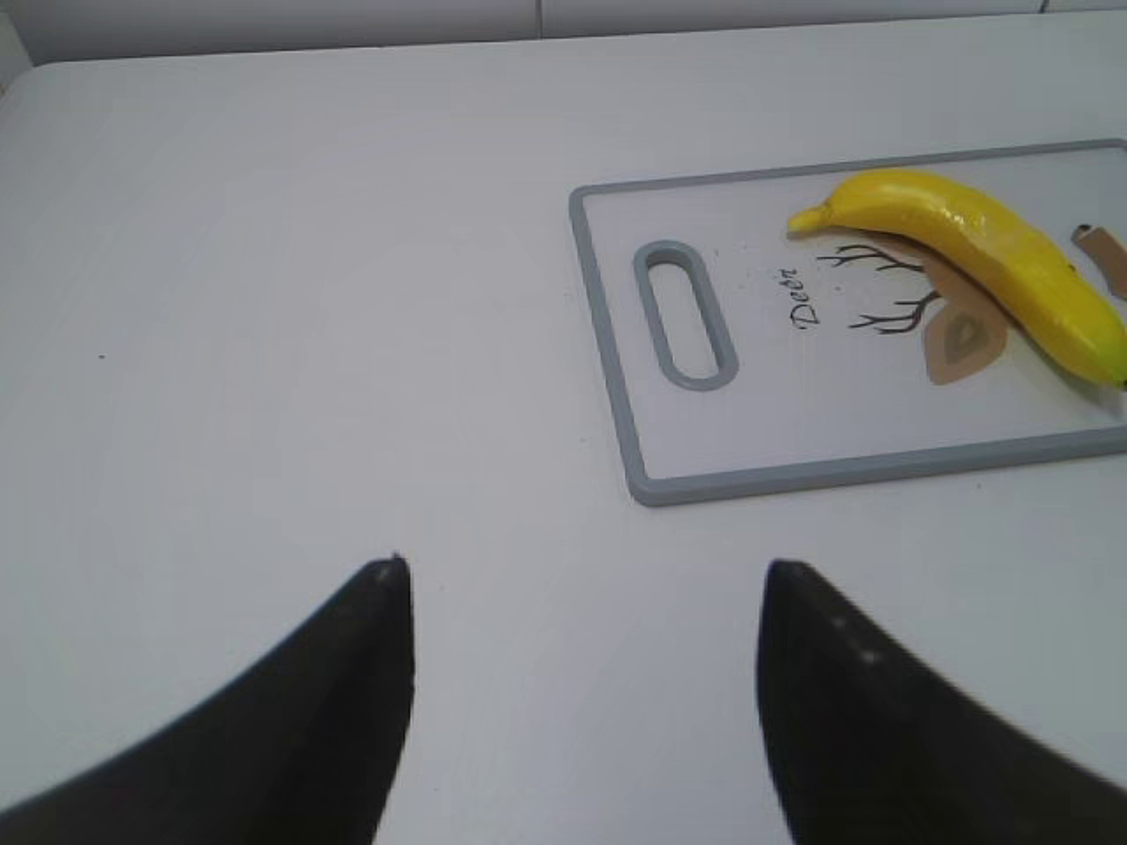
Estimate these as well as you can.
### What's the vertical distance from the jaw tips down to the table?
22.4 cm

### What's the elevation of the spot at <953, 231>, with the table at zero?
3.0 cm

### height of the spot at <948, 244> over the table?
2.2 cm

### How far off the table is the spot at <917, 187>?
3.7 cm

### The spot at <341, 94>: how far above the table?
0.0 cm

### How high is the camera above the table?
33.8 cm

